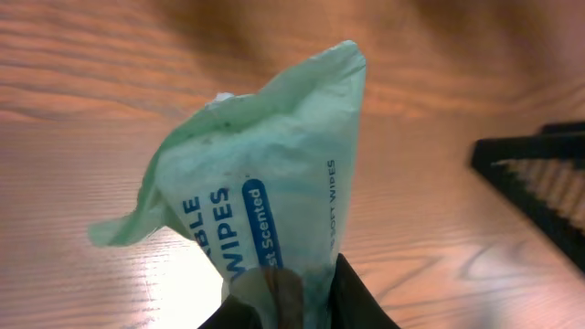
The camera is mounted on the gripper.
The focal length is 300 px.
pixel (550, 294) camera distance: 48.3 cm
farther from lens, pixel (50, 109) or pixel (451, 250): Pixel (451, 250)
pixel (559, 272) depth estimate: 48.1 cm
